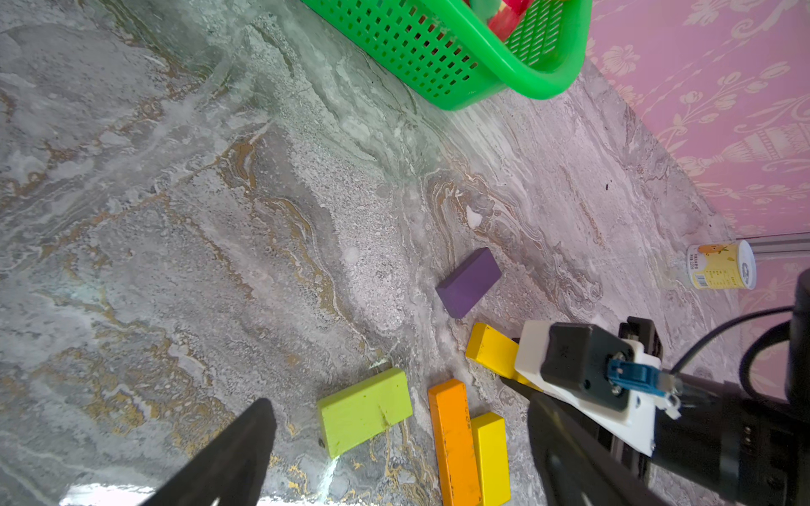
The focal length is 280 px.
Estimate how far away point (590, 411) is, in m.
0.148
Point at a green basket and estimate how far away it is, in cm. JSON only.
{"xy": [434, 44], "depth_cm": 18.8}
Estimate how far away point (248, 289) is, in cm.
17.4
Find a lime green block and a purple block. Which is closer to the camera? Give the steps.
Lime green block: at (358, 412), depth ≈ 18.2 cm
Purple block: at (476, 275), depth ≈ 24.4 cm
Comparison: 18.2 < 24.4
Closer: lime green block
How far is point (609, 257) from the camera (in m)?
0.377
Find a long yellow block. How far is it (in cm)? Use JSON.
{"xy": [487, 424], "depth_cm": 23.2}
